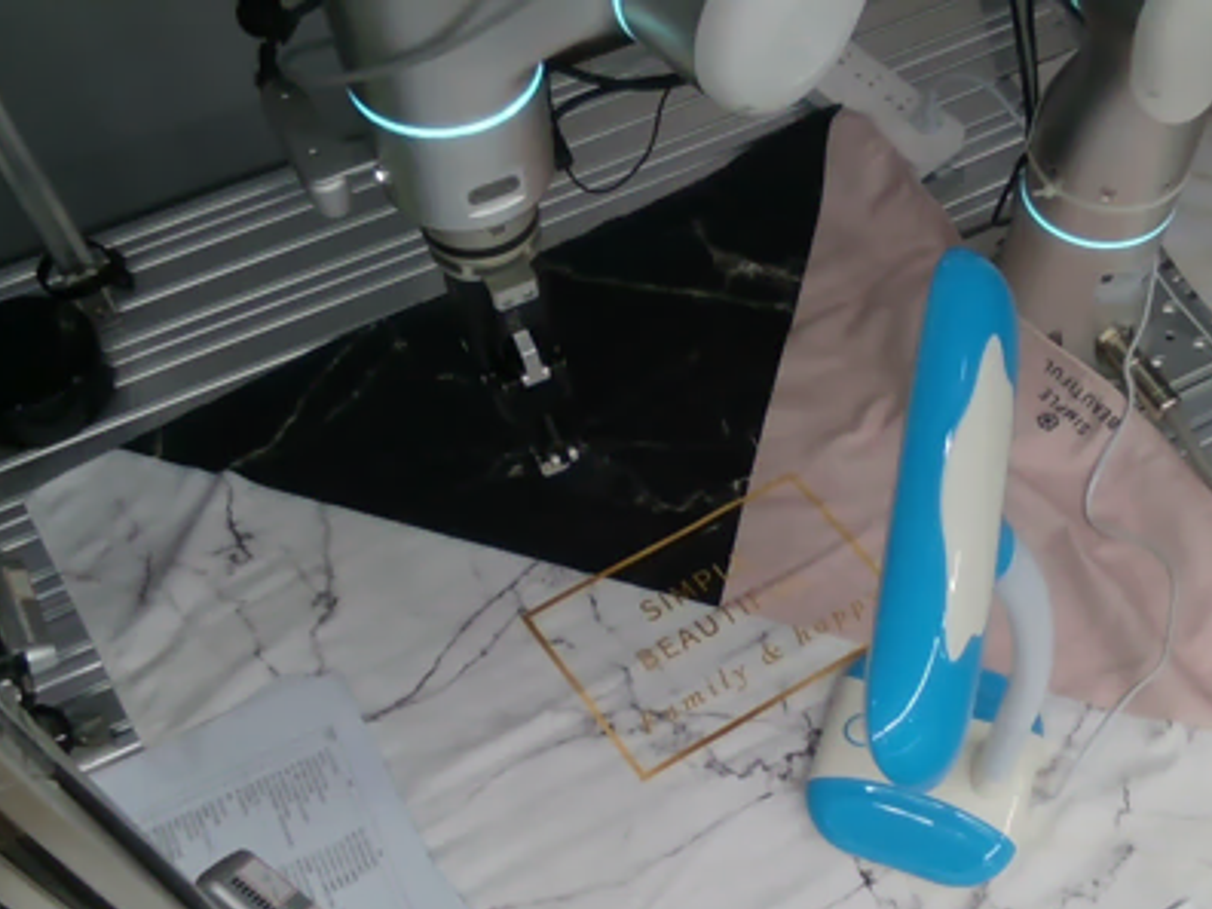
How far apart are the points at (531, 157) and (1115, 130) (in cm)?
46.3
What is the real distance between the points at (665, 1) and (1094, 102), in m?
0.45
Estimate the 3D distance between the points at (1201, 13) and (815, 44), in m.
0.36
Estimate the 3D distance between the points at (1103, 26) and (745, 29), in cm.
41.2
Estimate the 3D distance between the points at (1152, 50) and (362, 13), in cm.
52.7
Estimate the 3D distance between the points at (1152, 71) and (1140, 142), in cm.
7.2
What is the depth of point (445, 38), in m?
0.66
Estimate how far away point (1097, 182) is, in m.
1.05
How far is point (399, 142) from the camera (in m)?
0.72
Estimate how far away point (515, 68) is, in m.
0.70
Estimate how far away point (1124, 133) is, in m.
1.01
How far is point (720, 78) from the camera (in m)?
0.66
